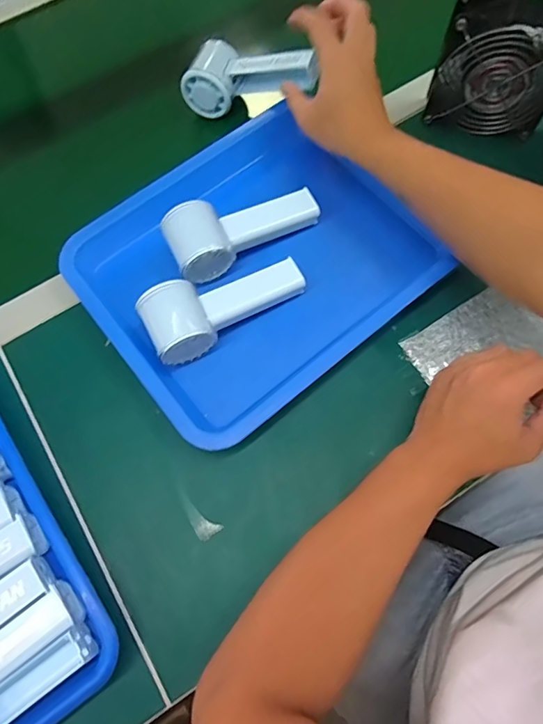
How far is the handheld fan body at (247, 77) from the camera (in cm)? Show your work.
Edges: (179, 89), (313, 50)
Physical size ≈ 15.2 cm
Apparent size = sqrt((313 - 179)^2 + (89 - 50)^2) = 140 px
Focal length ≈ 460 px
Distance = focal length * physical size / apparent size = 460 * 15.2 / 140 = 49.9 cm
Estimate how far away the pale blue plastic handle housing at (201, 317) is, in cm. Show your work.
Edges: (149, 337), (295, 263)
Physical size ≈ 15.2 cm
Apparent size = sqrt((295 - 149)^2 + (337 - 263)^2) = 164 px
Distance = focal length * physical size / apparent size = 460 * 15.2 / 164 = 42.6 cm
